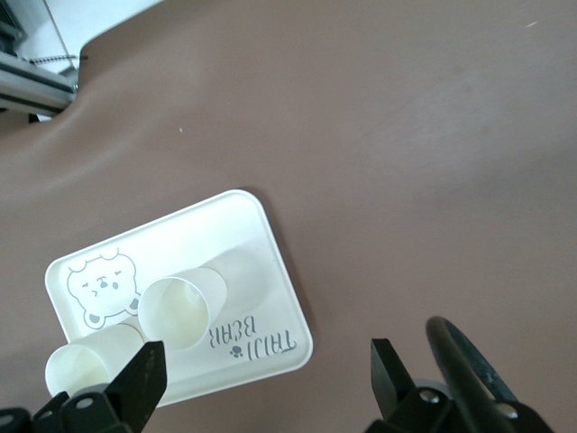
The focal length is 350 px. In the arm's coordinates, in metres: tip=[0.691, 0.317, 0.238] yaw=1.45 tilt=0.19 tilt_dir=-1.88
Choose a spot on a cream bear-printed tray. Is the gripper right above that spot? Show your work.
Cream bear-printed tray: pixel (259, 338)
Where the gripper would land: (318, 253)
Offset right in the picture ~ -0.072 m
Offset up in the picture ~ -0.105 m
Picture right, in the arm's axes = (cos(yaw), sin(yaw)) = (cos(1.45), sin(1.45)) = (0.121, 0.993)
Picture up, in the arm's axes = (-sin(yaw), cos(yaw)) = (-0.993, 0.121)
Move = offset right * picture right + offset up * picture up = -0.072 * (0.121, 0.993) + (-0.105) * (-0.993, 0.121) = (0.096, -0.084) m
Target = tip + move = (0.691, 0.317) + (0.096, -0.084) = (0.787, 0.233) m
Distance to move = sqrt(0.096**2 + (-0.084)**2) = 0.128 m
Lined up (within 0.02 m)? 0.128 >= 0.02, so no
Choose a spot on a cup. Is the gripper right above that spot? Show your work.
Cup: pixel (91, 361)
Where the gripper would land: (318, 253)
Offset right in the picture ~ -0.237 m
Offset up in the picture ~ -0.109 m
Picture right, in the arm's axes = (cos(yaw), sin(yaw)) = (cos(1.45), sin(1.45)) = (0.121, 0.993)
Picture up, in the arm's axes = (-sin(yaw), cos(yaw)) = (-0.993, 0.121)
Move = offset right * picture right + offset up * picture up = -0.237 * (0.121, 0.993) + (-0.109) * (-0.993, 0.121) = (0.080, -0.249) m
Target = tip + move = (0.691, 0.317) + (0.080, -0.249) = (0.771, 0.068) m
Distance to move = sqrt(0.080**2 + (-0.249)**2) = 0.262 m
Lined up (within 0.02 m)? 0.262 >= 0.02, so no
